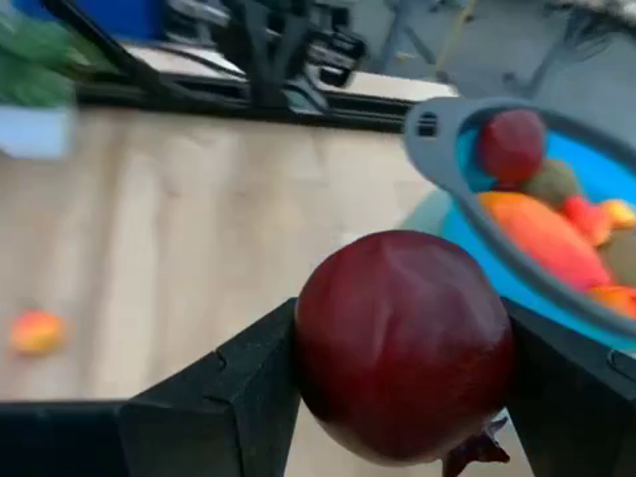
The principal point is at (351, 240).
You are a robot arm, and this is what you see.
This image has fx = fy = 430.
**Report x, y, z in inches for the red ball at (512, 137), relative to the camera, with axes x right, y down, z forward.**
4.0, -2.6, 10.8

